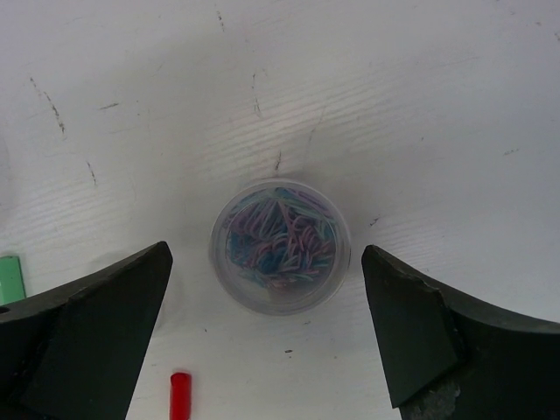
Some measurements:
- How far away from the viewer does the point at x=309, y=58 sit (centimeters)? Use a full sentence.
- The range from the camera to the point at x=309, y=58 is 17cm.
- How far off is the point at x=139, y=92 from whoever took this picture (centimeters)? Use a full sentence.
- The camera sees the point at x=139, y=92 at a depth of 18cm.
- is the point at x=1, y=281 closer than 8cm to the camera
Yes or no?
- no
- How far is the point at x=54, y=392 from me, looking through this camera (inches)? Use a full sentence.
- Relative to the camera, the point at x=54, y=392 sits at a depth of 3in.
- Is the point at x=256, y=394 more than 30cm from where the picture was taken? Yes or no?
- no
